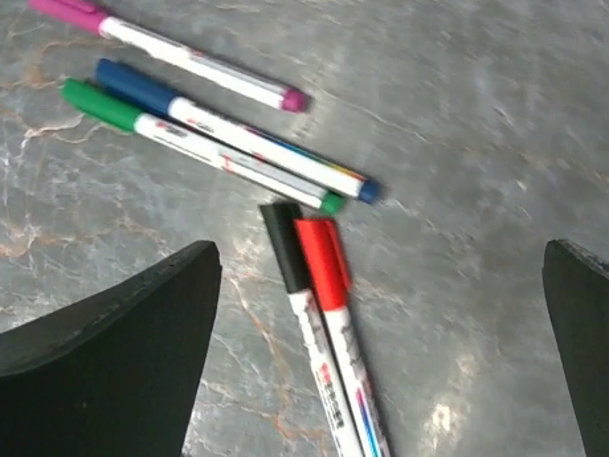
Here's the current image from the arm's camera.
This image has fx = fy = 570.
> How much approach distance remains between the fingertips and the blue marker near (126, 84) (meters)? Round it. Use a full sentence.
Measured along the approach axis, the fingertips are short of the blue marker by 0.12 m.
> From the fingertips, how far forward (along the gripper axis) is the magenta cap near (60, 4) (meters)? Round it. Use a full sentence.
Only counting the approach direction, the magenta cap near (60, 4) is forward of the fingertip plane by 0.15 m.
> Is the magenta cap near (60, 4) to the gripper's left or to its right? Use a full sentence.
In this image, the magenta cap near (60, 4) sits on the gripper's left.
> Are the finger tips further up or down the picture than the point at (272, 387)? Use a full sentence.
In the picture, the finger tips appear further up.
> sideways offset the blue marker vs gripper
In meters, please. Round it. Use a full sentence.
The left/right gap between the gripper fingers and the blue marker measures 0.12 m to the left.
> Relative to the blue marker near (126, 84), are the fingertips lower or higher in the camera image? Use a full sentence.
The fingertips are lower in the camera image.
